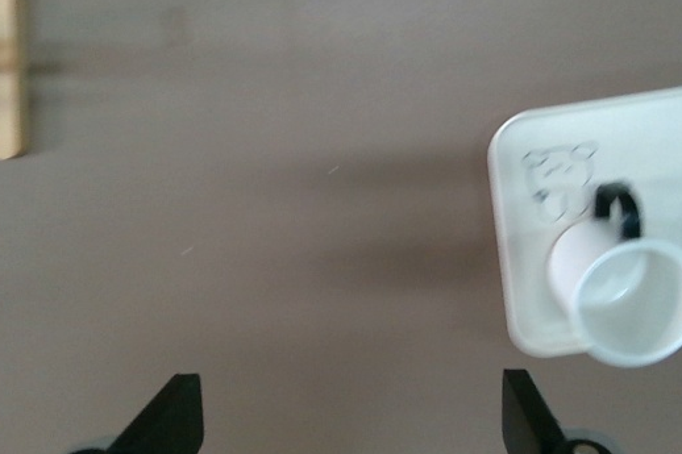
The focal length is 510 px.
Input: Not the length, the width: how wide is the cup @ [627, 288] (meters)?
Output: Close to 0.120 meters.
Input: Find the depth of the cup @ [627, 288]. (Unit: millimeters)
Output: Maybe 450 millimeters.
